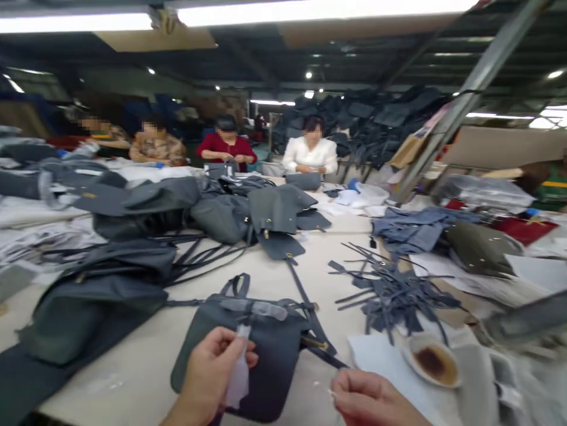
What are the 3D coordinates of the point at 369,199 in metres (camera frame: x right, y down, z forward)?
(0.587, -0.122, 1.316)

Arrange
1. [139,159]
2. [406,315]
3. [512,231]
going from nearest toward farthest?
[406,315] → [512,231] → [139,159]

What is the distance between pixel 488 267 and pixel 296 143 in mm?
1494

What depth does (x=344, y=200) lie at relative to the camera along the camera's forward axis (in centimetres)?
128.5

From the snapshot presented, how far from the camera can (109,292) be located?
430mm

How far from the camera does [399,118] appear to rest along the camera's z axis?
1.848 m

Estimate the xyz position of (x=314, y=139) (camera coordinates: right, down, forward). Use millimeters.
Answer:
(244, -768, 1473)

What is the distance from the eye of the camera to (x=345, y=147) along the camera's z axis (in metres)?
2.201

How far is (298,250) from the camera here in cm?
80.2

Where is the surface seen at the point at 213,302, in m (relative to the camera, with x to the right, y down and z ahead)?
(-0.139, 0.234, 0.362)

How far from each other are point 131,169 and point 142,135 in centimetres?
42.3

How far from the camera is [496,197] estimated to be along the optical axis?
4.154ft

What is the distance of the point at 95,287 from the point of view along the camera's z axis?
0.434 metres

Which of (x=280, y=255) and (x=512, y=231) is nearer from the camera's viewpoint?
(x=280, y=255)

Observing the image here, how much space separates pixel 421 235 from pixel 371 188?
544 millimetres

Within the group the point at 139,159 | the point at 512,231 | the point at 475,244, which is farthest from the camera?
the point at 139,159

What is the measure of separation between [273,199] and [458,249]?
80.2cm

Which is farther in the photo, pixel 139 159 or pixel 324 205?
pixel 139 159

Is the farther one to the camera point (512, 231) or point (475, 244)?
point (512, 231)

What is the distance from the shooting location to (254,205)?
31.13 inches

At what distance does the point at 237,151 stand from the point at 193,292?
1571mm

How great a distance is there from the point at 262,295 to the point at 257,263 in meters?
0.161

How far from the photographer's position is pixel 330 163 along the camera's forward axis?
1.618m
